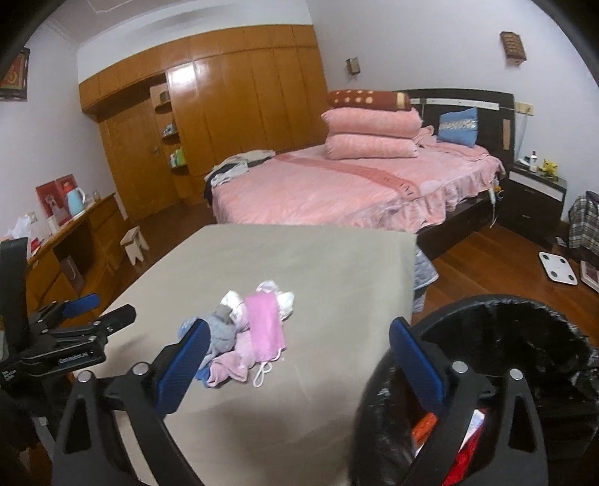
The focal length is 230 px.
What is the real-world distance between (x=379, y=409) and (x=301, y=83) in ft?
12.45

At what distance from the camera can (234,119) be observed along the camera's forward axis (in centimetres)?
268.4

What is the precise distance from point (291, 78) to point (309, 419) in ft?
12.32

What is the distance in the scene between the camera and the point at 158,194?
3.12m

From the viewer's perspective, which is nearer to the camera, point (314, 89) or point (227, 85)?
point (227, 85)

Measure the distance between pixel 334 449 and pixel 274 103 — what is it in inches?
140.72

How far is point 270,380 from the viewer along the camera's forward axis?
23.1 centimetres

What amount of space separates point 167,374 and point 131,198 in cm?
402.2

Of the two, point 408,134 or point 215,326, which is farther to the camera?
point 408,134

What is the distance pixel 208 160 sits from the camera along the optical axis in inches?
110.01

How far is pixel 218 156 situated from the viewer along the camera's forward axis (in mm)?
2824

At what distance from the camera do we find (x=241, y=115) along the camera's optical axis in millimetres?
2692

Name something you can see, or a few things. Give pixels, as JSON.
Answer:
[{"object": "black-lined trash bin", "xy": [524, 336]}]

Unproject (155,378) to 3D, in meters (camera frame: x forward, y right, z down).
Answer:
(0.064, -0.053, 0.045)

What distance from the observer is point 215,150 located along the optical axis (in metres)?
2.78

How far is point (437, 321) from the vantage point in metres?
0.23

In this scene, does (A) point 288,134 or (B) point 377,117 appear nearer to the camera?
(B) point 377,117

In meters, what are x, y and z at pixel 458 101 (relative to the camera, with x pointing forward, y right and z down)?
(1.307, 1.389, -1.348)
